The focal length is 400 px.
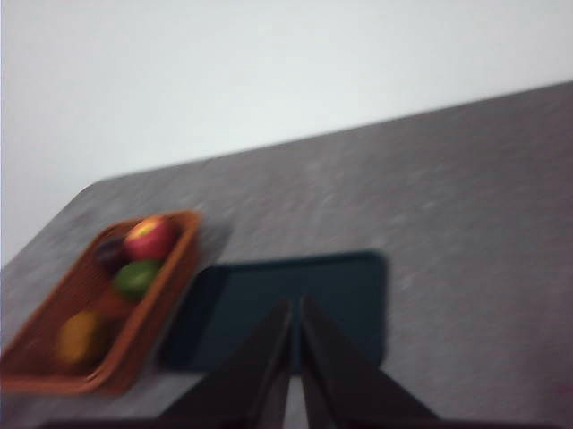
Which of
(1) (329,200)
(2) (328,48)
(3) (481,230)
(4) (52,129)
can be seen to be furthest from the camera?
(4) (52,129)

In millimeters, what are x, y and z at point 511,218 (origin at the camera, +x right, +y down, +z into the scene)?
(251, 6, 467)

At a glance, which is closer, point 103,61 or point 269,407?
point 269,407

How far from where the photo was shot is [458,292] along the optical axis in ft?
1.36

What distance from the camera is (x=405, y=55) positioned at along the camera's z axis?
0.69 metres

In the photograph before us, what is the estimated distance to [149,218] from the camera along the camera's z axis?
0.60 meters

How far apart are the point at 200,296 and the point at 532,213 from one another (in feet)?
1.38

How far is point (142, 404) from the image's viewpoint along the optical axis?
1.445 feet

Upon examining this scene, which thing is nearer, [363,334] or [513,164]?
[363,334]

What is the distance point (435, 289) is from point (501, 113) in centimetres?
37.1

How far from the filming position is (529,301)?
1.249 ft

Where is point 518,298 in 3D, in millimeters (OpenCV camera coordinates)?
(214, 81, 387)

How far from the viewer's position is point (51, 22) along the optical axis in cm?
78.3

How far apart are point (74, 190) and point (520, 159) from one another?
1.02 m

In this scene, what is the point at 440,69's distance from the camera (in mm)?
687

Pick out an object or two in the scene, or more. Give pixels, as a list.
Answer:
- plate (269, 305)

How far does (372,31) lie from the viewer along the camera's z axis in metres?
0.67

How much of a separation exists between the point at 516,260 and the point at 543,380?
133mm
